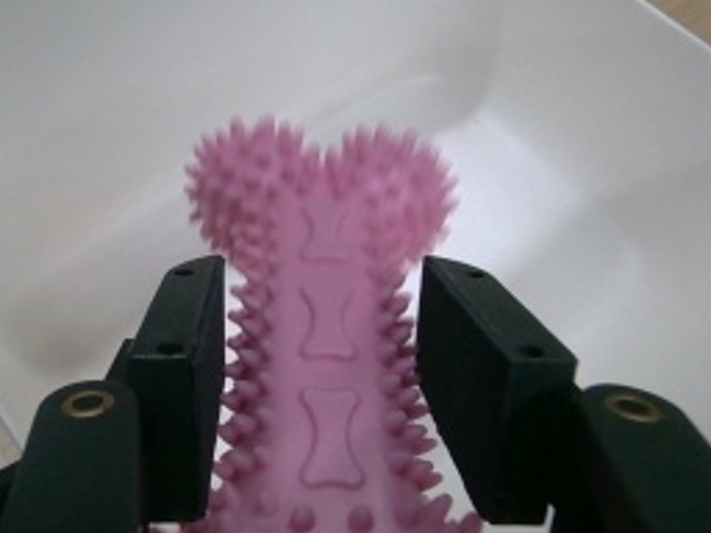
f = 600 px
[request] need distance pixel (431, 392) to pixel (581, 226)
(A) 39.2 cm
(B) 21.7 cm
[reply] B
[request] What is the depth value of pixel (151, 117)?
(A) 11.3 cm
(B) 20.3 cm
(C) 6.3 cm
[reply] B
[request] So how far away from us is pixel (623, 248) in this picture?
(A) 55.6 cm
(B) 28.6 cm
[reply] B
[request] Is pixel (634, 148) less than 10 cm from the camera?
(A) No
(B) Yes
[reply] A
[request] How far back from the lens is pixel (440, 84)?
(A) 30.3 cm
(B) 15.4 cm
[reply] A
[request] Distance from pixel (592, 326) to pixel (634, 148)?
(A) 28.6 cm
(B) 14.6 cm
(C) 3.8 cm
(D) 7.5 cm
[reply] D
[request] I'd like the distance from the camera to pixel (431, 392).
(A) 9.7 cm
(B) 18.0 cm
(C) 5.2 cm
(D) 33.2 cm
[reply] A
